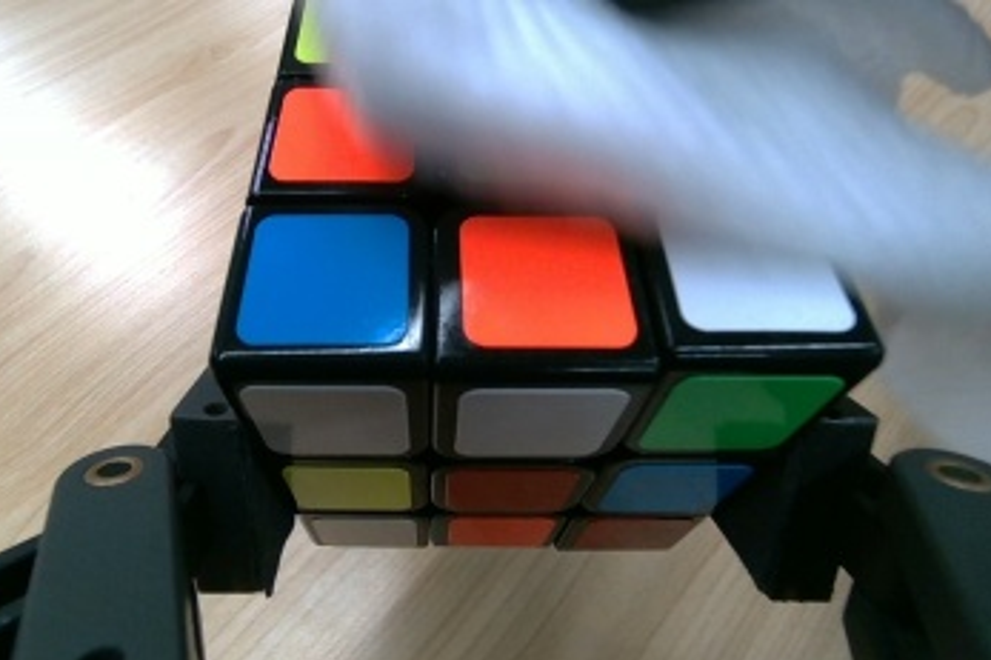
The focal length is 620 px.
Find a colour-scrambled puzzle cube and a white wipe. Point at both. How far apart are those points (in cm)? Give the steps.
Colour-scrambled puzzle cube: pixel (535, 287), depth ≈ 6.4 cm
White wipe: pixel (703, 141), depth ≈ 6.1 cm
Gap across the image ≈ 2.2 cm
Depth gap = 6.4 − 6.1 = 0.3 cm
Straight-line distance = √(gap across the image² + depth gap²) = √(2.2² + 0.3²) = 2.2 cm
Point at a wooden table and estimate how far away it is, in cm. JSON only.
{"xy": [4, 287], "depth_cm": 21.6}
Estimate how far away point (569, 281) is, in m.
0.06
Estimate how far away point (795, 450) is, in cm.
7.1
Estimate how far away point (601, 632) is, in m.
0.14
